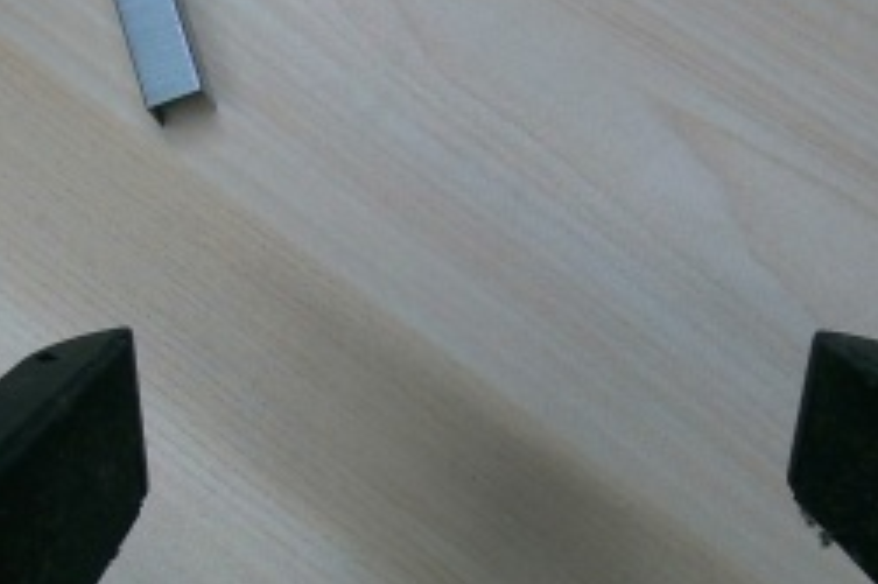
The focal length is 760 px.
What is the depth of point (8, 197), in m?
0.165
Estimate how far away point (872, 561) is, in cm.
8.3
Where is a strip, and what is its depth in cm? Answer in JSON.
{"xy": [152, 57], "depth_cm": 15.7}
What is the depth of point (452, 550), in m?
0.146
